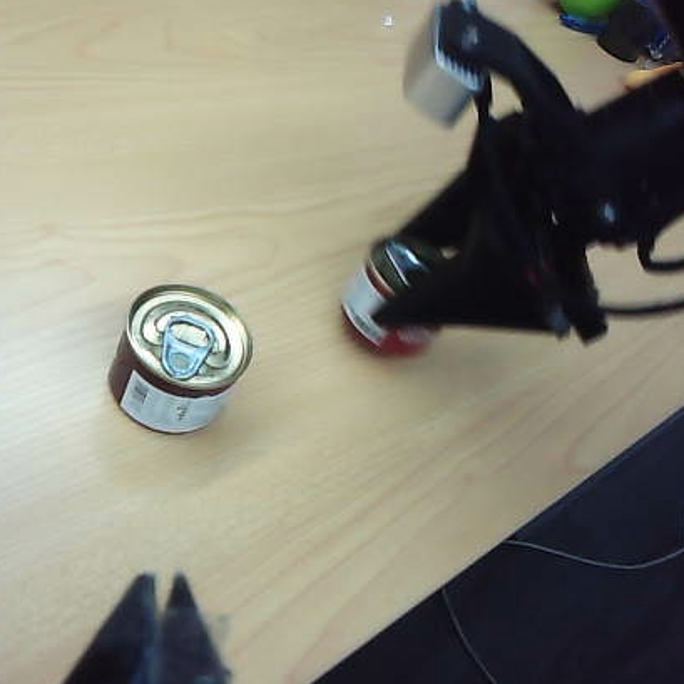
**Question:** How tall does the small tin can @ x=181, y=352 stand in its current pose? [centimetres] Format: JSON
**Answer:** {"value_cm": 4.2}

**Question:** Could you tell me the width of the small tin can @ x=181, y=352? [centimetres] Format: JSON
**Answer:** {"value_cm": 4.8}

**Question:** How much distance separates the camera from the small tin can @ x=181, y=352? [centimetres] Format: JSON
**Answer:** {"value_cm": 30.6}

